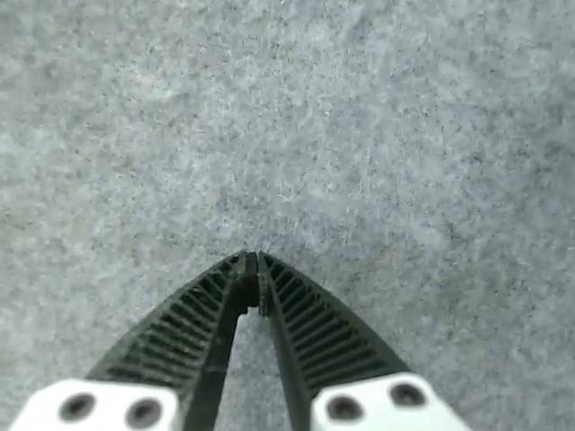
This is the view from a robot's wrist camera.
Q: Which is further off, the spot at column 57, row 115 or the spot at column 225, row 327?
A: spot at column 57, row 115
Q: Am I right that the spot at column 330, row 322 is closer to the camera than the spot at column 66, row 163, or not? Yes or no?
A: yes
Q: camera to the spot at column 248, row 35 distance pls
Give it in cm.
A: 14.3
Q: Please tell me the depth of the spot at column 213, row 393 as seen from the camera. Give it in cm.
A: 9.3
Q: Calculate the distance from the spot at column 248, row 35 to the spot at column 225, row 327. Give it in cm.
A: 9.9
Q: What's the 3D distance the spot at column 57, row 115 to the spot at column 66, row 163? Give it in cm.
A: 1.7
